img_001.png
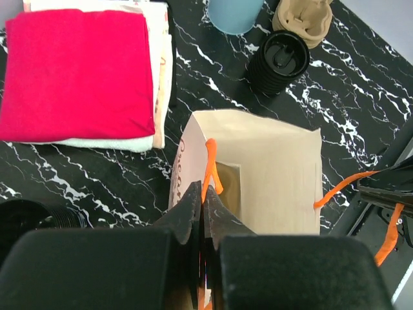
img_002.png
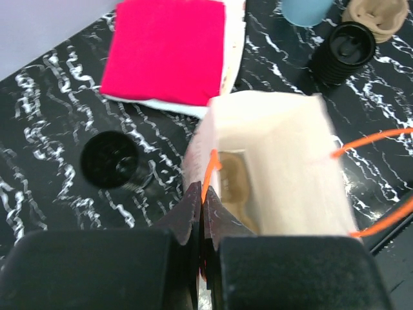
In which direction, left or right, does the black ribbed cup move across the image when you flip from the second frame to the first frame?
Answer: Left
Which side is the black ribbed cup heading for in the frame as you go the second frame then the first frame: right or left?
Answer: Left
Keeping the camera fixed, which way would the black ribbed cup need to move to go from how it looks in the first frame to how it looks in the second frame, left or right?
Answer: Right
